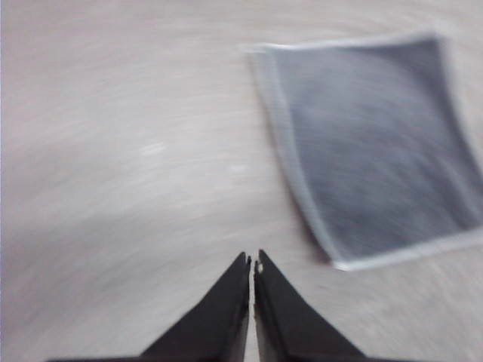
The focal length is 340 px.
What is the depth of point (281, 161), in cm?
32.7
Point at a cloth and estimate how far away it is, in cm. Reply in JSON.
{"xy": [376, 143], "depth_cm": 36.5}
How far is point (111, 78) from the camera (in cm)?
31.3
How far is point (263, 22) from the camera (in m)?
0.388
